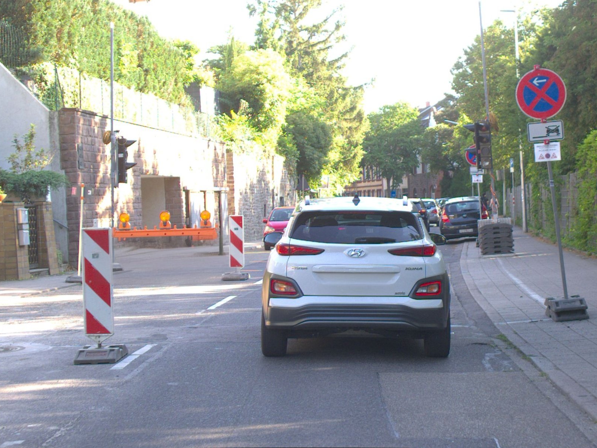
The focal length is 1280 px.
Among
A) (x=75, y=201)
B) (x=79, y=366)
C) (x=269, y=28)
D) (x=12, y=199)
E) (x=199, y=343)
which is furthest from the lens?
(x=269, y=28)

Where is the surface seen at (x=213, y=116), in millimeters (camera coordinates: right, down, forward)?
(-3408, -4293, 51417)

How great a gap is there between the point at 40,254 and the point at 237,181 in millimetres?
21049

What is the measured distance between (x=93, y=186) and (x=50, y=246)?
3001 millimetres

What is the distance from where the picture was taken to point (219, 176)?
150 ft

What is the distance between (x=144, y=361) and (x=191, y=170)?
29.5m

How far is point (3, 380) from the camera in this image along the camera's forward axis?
37.1 ft

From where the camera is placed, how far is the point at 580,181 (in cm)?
3404

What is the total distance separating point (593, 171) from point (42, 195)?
41.2 ft

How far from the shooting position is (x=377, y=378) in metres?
11.1

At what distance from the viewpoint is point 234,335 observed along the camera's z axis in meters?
14.5

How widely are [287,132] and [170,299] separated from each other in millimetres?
43479

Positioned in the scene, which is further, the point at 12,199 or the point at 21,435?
the point at 12,199

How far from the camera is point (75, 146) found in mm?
30640

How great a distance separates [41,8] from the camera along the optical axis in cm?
3171

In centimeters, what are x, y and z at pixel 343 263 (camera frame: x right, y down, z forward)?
(40, 35, 1147)

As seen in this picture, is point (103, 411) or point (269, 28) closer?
point (103, 411)

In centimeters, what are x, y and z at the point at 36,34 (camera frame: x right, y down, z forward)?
(-652, -470, 3183)

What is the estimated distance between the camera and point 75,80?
3305cm

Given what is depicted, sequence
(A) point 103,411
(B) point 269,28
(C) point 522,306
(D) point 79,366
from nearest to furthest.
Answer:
(A) point 103,411, (D) point 79,366, (C) point 522,306, (B) point 269,28

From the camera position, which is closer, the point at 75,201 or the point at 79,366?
the point at 79,366

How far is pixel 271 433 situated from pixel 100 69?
28.2 m

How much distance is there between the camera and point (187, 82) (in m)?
46.1
